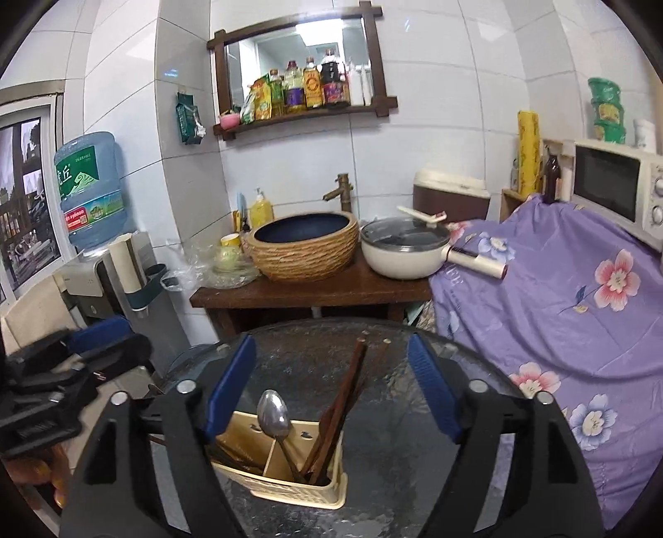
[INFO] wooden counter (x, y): 311,294
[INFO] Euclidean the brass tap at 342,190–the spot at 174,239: 65.6 centimeters
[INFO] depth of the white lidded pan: 67.1 centimeters
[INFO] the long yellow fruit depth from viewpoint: Not visible
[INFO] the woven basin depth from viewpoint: 71.5 centimeters
